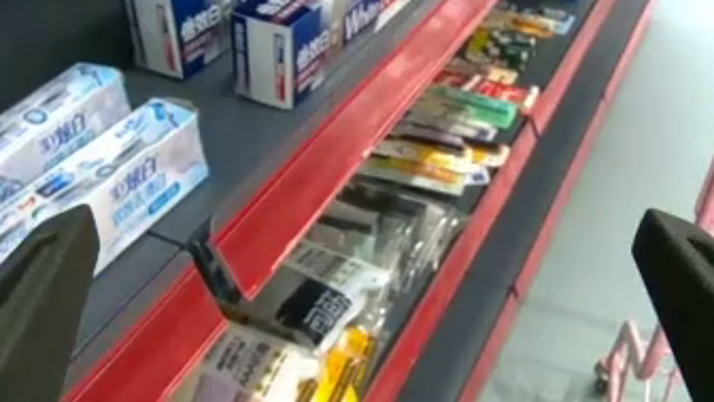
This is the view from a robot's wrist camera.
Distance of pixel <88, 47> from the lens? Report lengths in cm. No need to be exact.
51 centimetres
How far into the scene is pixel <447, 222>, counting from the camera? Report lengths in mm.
982 millimetres
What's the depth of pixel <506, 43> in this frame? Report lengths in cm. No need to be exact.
141 centimetres
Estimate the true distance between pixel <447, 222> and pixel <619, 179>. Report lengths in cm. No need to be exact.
112 centimetres
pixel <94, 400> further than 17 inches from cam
No
